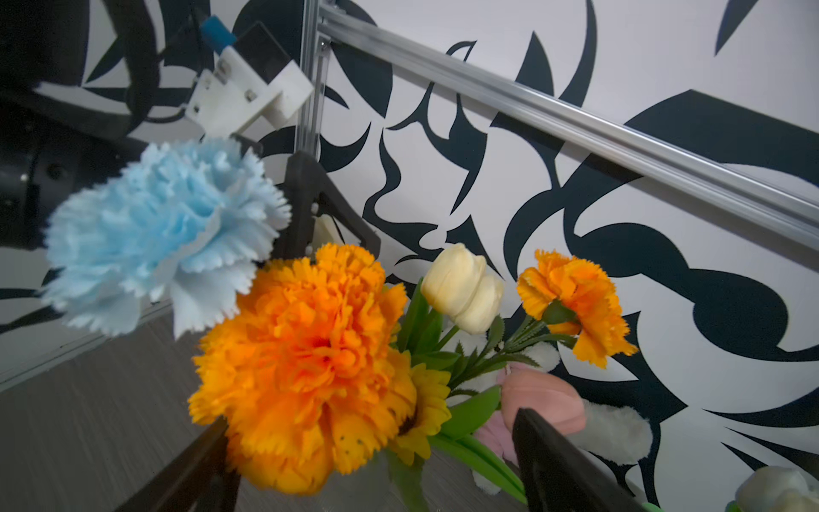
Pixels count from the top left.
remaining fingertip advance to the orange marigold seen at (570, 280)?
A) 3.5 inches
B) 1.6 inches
A
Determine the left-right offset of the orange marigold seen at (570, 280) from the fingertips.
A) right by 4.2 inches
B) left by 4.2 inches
A
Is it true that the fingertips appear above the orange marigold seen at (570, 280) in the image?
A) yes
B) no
B
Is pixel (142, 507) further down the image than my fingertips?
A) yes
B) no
A
